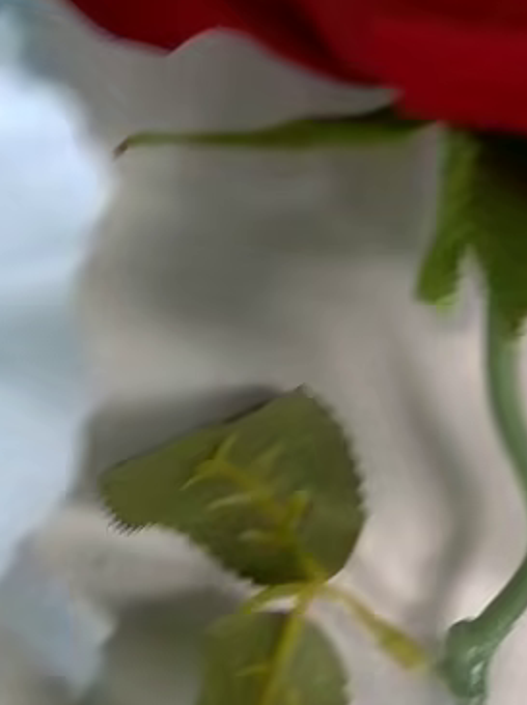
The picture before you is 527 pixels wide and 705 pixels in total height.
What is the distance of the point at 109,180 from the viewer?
4.17 inches

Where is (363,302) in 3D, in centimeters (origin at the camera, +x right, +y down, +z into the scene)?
(1.4, -0.7, 10.9)

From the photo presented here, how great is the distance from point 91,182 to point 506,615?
9.1cm

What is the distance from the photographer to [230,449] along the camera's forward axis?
114 millimetres

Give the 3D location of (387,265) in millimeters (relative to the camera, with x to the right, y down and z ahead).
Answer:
(17, -12, 108)

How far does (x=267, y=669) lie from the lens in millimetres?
107

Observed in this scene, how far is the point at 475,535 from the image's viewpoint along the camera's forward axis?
0.387 ft

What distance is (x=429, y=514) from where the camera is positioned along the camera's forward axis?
11.7 cm

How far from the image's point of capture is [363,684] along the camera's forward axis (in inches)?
4.93

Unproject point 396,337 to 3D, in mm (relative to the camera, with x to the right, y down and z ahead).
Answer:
(19, -2, 110)

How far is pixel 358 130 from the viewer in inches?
4.07

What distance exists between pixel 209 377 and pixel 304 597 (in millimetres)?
38

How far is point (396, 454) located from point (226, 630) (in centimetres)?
3.7

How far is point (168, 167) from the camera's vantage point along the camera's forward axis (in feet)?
0.345

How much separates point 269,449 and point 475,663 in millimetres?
50

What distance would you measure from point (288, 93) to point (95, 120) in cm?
2.6

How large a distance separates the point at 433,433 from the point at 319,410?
1.8 centimetres

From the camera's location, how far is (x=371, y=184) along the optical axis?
0.105 metres

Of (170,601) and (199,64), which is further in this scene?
(170,601)
